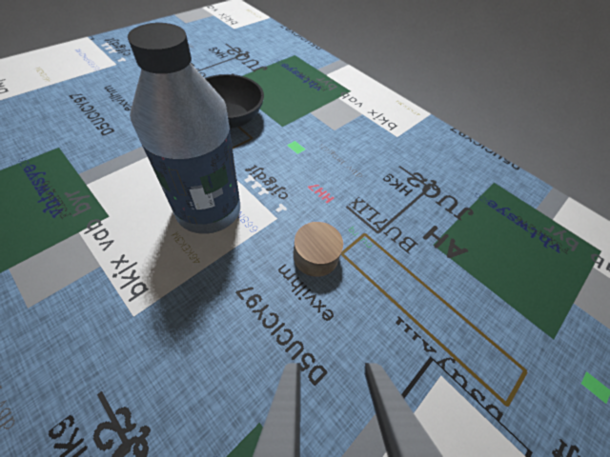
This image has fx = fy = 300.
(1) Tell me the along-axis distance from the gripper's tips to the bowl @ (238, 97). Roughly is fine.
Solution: 13 in
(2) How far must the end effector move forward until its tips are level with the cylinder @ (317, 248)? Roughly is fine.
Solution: 6 in
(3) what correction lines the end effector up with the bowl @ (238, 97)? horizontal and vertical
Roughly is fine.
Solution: 3 in to the left; 5 in up
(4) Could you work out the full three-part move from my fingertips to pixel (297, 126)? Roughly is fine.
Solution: 1 in to the left; 4 in up; 12 in forward
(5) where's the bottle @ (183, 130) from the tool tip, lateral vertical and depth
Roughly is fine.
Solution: 3 in to the left; 3 in up; 4 in forward
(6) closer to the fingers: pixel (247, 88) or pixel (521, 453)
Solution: pixel (521, 453)
